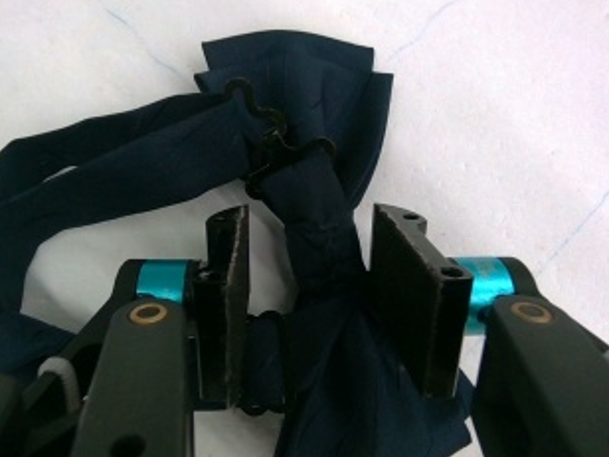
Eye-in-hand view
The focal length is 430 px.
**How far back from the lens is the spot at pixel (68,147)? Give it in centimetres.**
about 8.4 cm

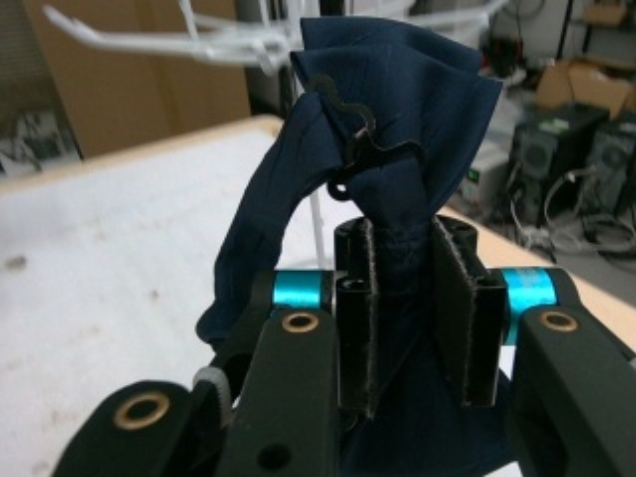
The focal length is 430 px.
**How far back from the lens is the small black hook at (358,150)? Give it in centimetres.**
about 8.4 cm

